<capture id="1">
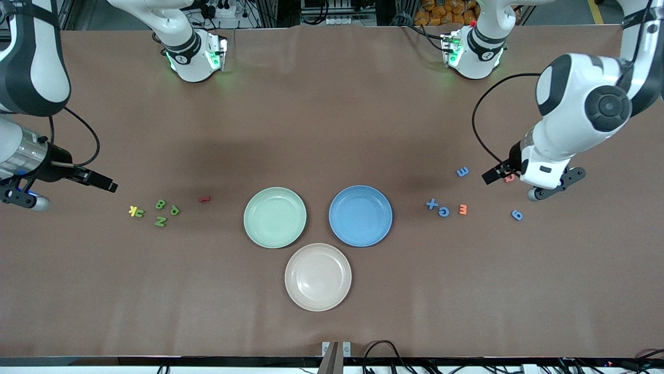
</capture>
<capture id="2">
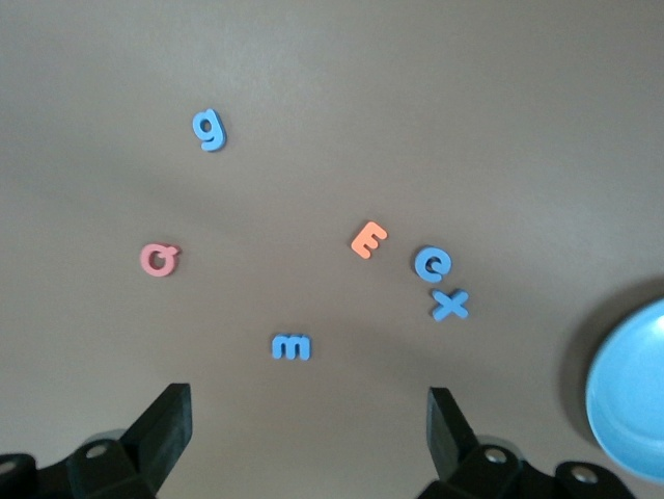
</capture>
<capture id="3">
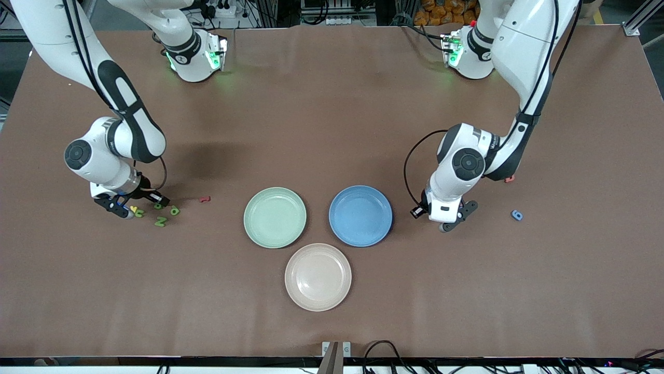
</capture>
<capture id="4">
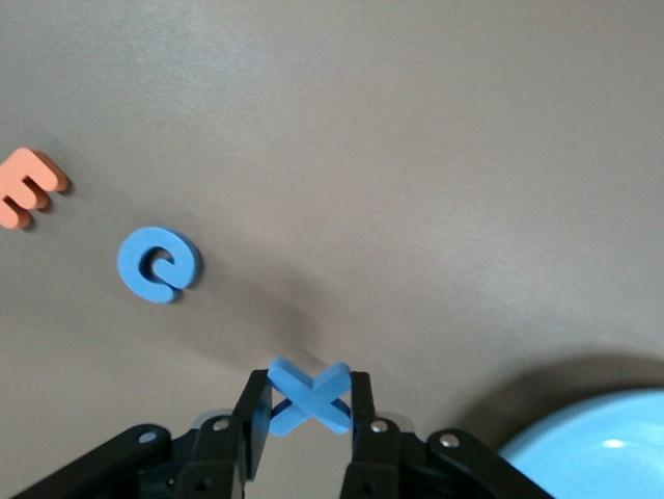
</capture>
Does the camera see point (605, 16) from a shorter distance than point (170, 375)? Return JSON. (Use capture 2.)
{"value": true}
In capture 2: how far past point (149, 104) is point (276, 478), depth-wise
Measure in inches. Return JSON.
{"value_in": 3}
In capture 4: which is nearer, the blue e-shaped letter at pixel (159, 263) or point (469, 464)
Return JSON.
{"value": "point (469, 464)"}
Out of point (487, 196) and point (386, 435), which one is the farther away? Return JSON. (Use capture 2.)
{"value": "point (386, 435)"}
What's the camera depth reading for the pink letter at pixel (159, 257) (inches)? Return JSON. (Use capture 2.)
{"value_in": 15}
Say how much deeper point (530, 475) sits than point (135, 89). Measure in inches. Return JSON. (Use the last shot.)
{"value_in": 1}
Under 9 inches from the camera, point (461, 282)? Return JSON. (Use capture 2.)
{"value": false}
